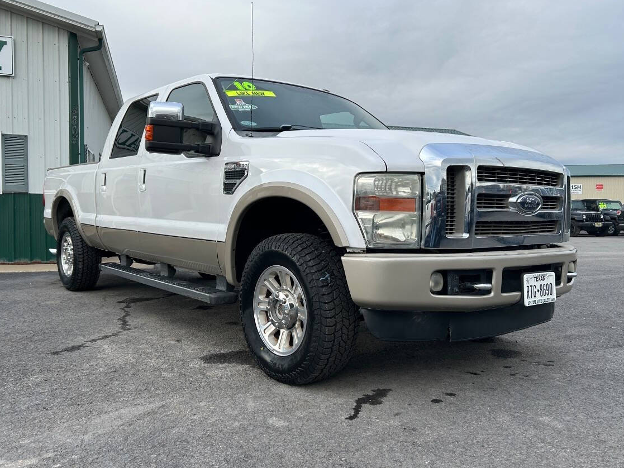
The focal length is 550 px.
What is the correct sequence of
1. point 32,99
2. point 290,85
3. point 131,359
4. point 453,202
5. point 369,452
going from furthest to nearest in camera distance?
1. point 32,99
2. point 290,85
3. point 131,359
4. point 453,202
5. point 369,452

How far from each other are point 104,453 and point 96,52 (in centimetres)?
1034

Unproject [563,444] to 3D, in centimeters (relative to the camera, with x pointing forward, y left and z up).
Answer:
(234, -108, -90)

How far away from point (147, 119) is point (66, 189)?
3.21m

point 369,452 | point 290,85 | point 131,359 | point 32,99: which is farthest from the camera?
point 32,99

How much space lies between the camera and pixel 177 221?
4.17 metres

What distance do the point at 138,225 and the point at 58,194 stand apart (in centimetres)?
234

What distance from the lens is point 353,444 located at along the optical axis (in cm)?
234

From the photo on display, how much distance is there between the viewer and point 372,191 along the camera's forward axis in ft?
9.02

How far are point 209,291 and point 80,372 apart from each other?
96cm

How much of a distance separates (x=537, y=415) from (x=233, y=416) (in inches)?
58.5

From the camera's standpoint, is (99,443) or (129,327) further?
(129,327)

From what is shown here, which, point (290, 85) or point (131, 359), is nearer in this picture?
point (131, 359)

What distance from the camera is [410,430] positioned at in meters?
2.49

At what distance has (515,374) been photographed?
337 centimetres

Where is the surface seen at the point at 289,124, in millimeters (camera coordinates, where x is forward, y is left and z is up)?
(3896, 157, 769)

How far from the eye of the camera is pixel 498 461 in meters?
2.19

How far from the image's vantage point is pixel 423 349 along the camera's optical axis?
12.9ft

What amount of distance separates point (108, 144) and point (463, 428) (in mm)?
4424

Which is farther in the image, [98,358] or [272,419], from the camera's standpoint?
[98,358]

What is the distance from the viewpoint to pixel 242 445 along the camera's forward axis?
2.32m

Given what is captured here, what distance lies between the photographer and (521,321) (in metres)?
3.14

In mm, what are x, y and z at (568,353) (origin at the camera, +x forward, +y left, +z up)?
(3869, -1812, -845)
